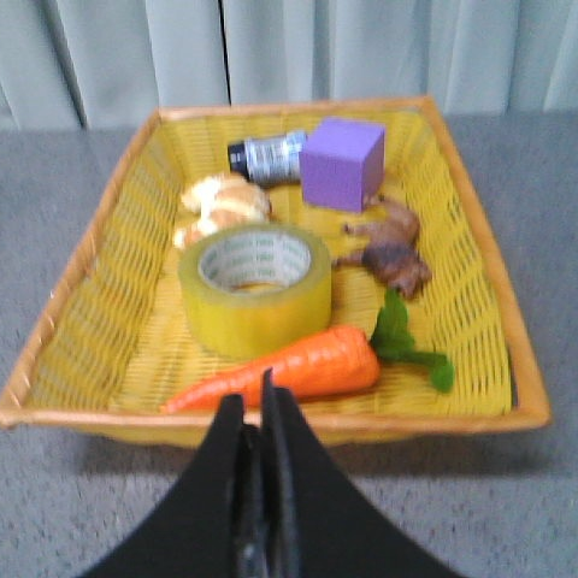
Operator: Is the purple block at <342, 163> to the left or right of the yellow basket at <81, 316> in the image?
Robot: right
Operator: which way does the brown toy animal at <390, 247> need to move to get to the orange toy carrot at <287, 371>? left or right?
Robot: left
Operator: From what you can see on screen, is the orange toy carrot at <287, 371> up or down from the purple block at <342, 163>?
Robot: down
